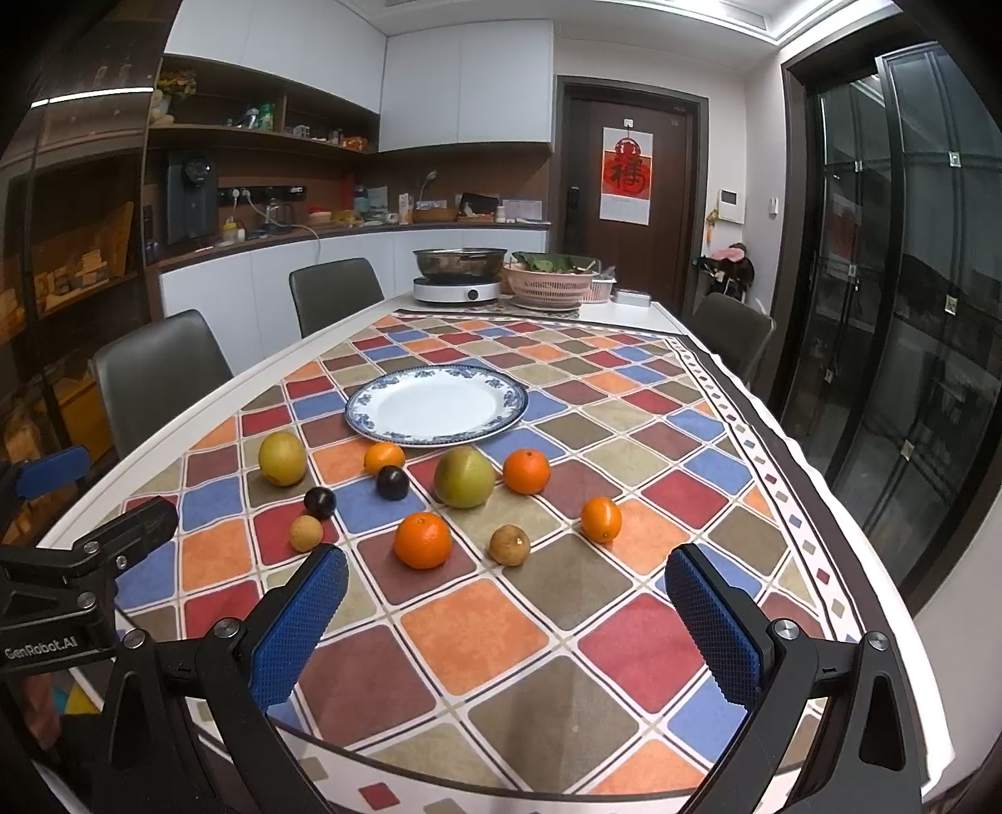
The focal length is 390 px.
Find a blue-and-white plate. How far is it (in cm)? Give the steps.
Position in the image: (443, 405)
Endpoints: (346, 415), (527, 397)
Apparent size = √((527 − 346)² + (415 − 397)²) = 182 px
True size ≈ 21.7 cm
Distance = focal length × true size ÷ apparent size = 390 × 21.7 ÷ 182 = 46.5 cm
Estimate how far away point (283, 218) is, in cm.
142.2
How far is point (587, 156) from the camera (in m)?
2.030
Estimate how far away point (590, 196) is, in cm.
216.2
